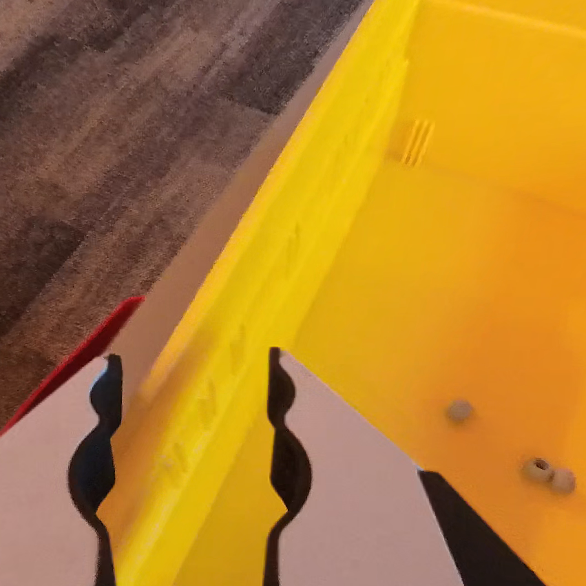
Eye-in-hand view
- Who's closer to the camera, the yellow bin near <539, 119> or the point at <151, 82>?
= yellow bin near <539, 119>
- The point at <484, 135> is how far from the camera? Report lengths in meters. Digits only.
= 0.320
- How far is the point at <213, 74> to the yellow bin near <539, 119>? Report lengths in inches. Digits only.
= 52.9
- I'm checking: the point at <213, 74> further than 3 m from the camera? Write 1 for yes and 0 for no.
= 0
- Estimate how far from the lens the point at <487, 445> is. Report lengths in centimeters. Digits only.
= 24.8
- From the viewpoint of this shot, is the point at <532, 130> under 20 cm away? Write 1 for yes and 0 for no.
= 0
